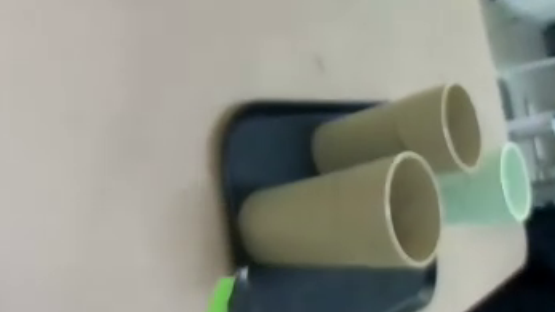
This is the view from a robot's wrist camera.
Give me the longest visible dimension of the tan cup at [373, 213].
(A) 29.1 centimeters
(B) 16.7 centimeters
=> (B) 16.7 centimeters
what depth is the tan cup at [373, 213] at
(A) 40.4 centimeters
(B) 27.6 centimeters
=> (A) 40.4 centimeters
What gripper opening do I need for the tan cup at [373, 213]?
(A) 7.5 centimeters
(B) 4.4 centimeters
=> (A) 7.5 centimeters
